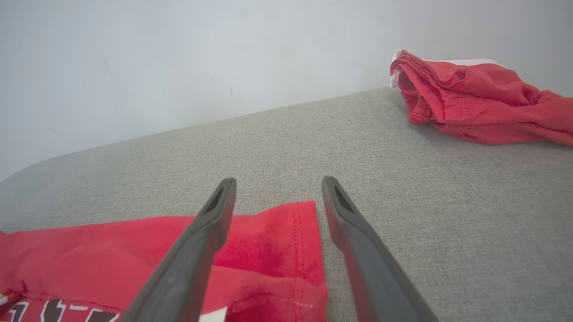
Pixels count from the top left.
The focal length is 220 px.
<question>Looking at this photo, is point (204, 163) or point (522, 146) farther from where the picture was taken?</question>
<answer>point (204, 163)</answer>
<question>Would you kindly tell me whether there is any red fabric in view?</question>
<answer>Yes, there is red fabric in view.</answer>
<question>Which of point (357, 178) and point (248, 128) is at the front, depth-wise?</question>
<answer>point (357, 178)</answer>
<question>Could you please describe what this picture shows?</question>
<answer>Two dark gripper fingers reach over a grey fabric-like surface with red cloth items on it, one in front with black and white markings and another bunched up at the upper right, against a pale wall.</answer>
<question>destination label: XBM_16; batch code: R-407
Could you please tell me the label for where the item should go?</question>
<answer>The destination label is XBM_16.</answer>
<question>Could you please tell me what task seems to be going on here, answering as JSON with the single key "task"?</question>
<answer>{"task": "handling or folding red cloth items on a grey surface"}</answer>
